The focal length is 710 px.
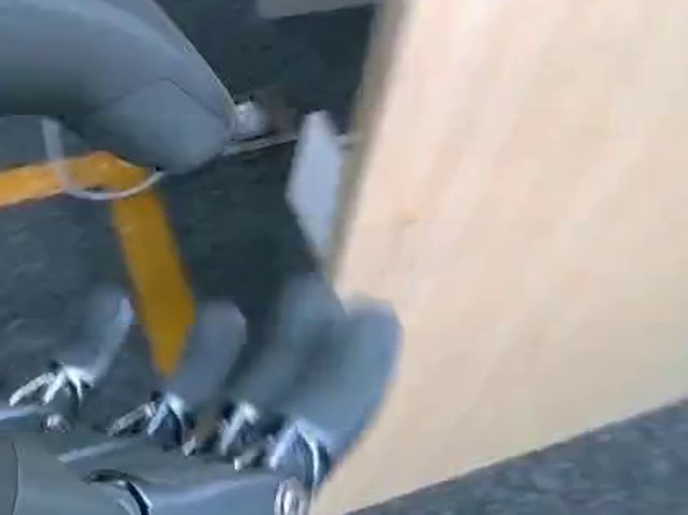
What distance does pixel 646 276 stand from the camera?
1.673ft

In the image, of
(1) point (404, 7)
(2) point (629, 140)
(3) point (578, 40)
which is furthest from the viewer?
(2) point (629, 140)

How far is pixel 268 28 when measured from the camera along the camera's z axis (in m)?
1.168

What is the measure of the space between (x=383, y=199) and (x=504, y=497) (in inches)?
21.58

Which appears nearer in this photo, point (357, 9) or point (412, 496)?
point (412, 496)

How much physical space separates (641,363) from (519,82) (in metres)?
0.472

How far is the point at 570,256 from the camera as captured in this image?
436mm

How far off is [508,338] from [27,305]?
0.549 meters

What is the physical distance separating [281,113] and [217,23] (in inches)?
8.79

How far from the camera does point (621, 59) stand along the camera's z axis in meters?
0.304

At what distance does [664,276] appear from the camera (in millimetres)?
523

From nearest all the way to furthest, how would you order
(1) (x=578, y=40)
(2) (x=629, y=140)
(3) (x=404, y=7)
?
(3) (x=404, y=7), (1) (x=578, y=40), (2) (x=629, y=140)

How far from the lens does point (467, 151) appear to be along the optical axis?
12.22 inches

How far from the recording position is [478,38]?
0.852 feet

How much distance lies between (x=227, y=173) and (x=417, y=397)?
20.99 inches

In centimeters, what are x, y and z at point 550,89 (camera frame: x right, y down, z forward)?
(8.1, -6.7, 30.0)

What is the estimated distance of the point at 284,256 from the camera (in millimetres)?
909

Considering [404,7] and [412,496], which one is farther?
[412,496]

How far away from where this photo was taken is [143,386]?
29.68 inches

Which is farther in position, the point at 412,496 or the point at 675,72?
the point at 412,496

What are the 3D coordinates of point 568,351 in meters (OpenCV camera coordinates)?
(0.170, 0.073, 0.577)

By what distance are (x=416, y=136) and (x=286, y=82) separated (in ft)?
2.801

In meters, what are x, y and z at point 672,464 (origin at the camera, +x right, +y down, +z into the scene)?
(0.355, 0.229, 0.830)
